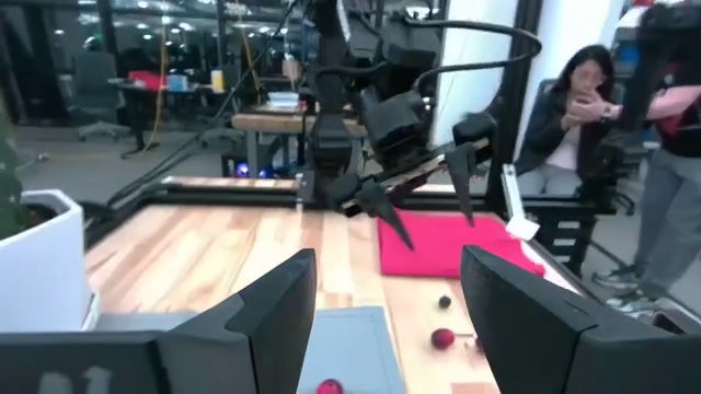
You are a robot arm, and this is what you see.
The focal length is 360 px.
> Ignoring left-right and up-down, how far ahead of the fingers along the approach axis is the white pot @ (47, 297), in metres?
0.167 m
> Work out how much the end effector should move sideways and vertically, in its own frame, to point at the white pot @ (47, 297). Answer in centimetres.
28.4 cm to the left, 13.2 cm down
